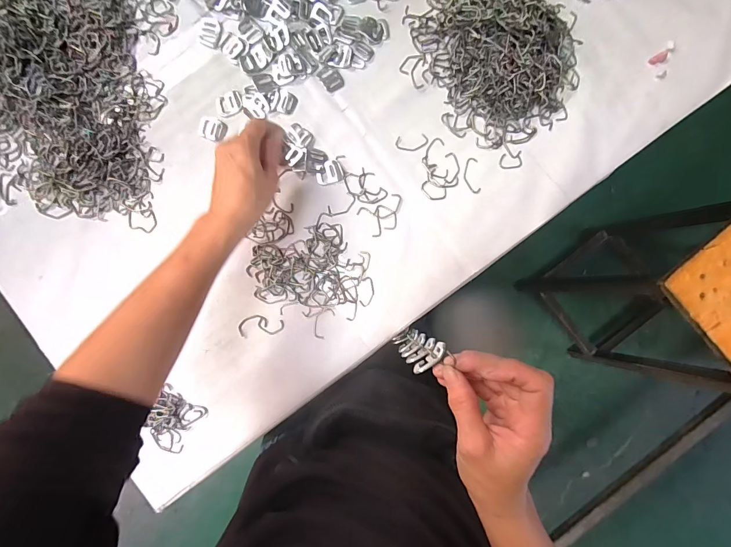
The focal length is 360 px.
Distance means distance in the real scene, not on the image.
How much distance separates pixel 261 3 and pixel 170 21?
12.2 cm

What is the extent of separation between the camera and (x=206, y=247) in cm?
32.1

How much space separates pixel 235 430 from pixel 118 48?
50.5 centimetres

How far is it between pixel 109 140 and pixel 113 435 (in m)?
0.365

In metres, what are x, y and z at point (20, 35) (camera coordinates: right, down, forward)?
(-0.417, -0.288, 0.435)

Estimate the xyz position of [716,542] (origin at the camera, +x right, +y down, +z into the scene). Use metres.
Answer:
(1.164, 0.893, 1.195)

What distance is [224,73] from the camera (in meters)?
0.458

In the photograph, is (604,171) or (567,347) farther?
(567,347)

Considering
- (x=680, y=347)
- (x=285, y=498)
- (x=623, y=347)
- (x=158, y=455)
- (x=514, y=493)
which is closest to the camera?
(x=514, y=493)

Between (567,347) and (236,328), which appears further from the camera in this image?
(567,347)

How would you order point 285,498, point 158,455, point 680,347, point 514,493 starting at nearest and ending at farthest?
point 514,493, point 285,498, point 158,455, point 680,347

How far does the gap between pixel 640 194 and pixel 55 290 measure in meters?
1.484

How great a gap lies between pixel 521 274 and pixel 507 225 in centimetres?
86.4

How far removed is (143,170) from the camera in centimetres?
45.5

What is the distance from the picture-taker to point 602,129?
1.469 feet

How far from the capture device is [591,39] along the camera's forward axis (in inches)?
17.98

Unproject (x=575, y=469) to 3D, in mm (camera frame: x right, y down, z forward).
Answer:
(693, 649, 1190)

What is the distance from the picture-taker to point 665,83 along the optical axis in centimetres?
44.7

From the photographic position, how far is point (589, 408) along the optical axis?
1198 millimetres

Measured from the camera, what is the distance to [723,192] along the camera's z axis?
3.918ft

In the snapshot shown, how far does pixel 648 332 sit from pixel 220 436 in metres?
1.533

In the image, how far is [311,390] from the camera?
43.9cm

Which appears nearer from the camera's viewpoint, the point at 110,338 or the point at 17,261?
the point at 110,338
